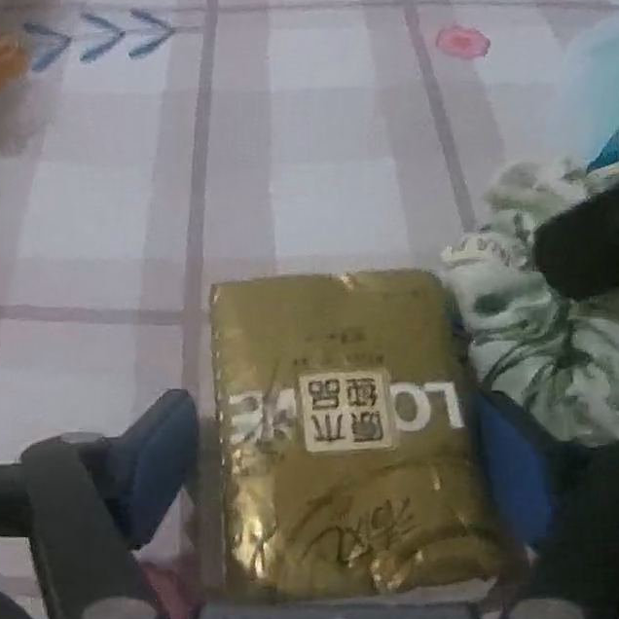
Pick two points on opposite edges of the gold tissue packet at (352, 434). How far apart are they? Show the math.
Actual size ≈ 4.6 cm
Edges: (221, 442), (467, 428)
Apparent size = sqrt((467 - 221)^2 + (442 - 428)^2) = 246 px
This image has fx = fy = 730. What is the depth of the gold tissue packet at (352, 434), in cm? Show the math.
Distance = focal length * actual size / apparent size = 730 * 4.6 / 246 = 13.7 cm
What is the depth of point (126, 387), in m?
0.169
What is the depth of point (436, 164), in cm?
22.5
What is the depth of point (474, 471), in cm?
12.7
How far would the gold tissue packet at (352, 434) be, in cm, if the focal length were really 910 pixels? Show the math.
Distance = focal length * actual size / apparent size = 910 * 4.6 / 246 = 17.0 cm
